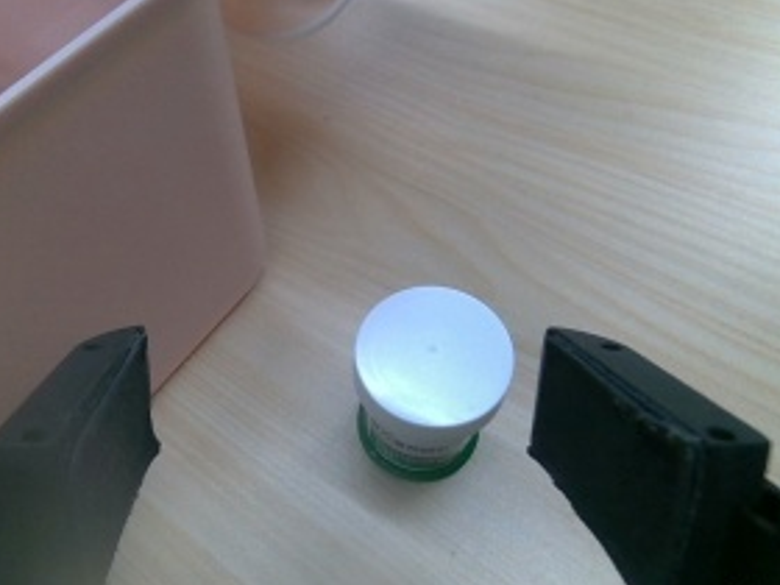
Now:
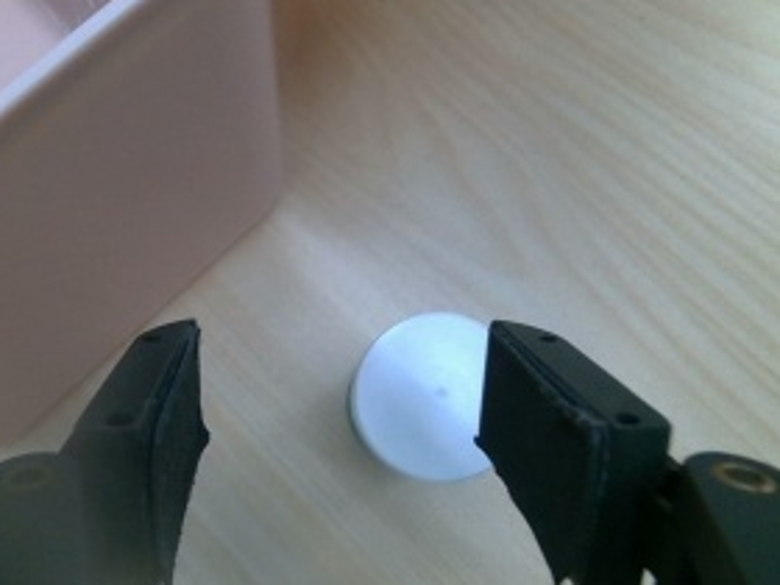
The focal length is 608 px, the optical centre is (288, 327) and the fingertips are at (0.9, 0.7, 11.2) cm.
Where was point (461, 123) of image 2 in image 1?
[411, 191]
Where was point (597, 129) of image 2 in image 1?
[534, 179]
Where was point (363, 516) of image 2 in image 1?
[398, 541]
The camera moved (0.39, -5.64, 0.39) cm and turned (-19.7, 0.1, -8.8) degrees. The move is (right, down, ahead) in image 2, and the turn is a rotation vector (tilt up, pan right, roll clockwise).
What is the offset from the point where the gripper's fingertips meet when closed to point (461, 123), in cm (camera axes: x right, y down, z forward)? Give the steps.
In image 1: (411, 191)
Lens distortion: small
With the camera's turn undone = (411, 191) rotated by (19.7, -0.1, 8.8) degrees = (468, -31)
Parallax in y = -31 - 123 = -154 px
Pixels from centre = -31 - 327 = -358 px
Depth = (focal length * move down - pixels from centre * move ahead) / parallax = (608 * (-5.64) - (-358) * 0.39) / (-154) = (-3429.12 - (-139.62)) / (-154) = -3289.5 / (-154) = 21.4 cm
Right of the camera = (x - centre x) * depth / focal length = (461 - 288) * 21.4 / 608 = 6.1 cm
Down from the camera = (y - centre y) * depth / focal length = (123 - 327) * 21.4 / 608 = -7.2 cm
From the fingertips = (right, down, depth) - fingertips = (6.1, -7.2, 21.4) - (0.9, 0.7, 11.2) = (5.2, -7.9, 10.2) cm
Is that point where the fingertips would close? no
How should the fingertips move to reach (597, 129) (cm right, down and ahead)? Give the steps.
In image 1: (534, 179)
Lens distortion: small
With the camera's turn undone = (534, 179) rotated by (19.7, -0.1, 8.8) degrees = (610, -23)
Parallax in y = -23 - 129 = -152 px
Pixels from centre = -23 - 327 = -350 px
Depth = (focal length * move down - pixels from centre * move ahead) / parallax = (608 * (-5.64) - (-350) * 0.39) / (-152) = (-3429.12 - (-136.5)) / (-152) = -3292.62 / (-152) = 21.7 cm
Right of the camera = (x - centre x) * depth / focal length = (597 - 288) * 21.7 / 608 = 11.0 cm
Down from the camera = (y - centre y) * depth / focal length = (129 - 327) * 21.7 / 608 = -7.1 cm
From the fingertips = (right, down, depth) - fingertips = (11.0, -7.1, 21.7) - (0.9, 0.7, 11.2) = (10.1, -7.8, 10.5) cm
Is that point where the fingertips would close? no
